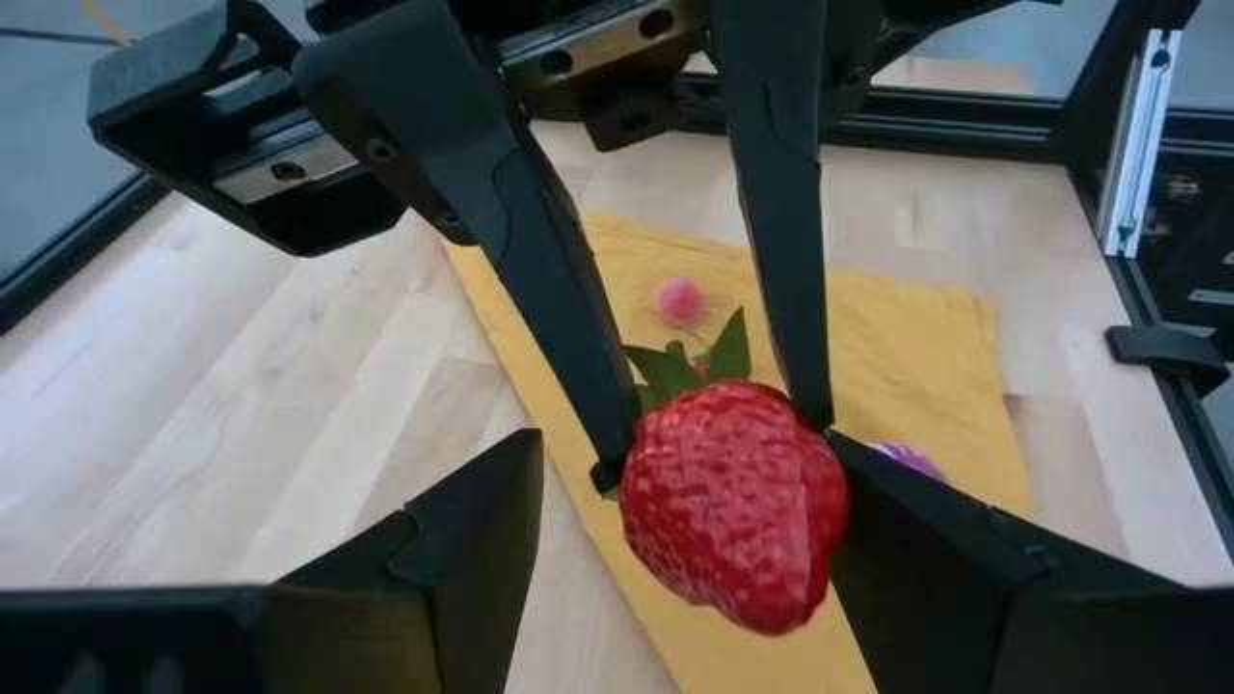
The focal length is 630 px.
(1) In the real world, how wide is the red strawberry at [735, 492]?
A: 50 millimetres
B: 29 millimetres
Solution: B
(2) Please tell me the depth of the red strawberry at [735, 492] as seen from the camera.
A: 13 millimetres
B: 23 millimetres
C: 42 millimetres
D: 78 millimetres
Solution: D
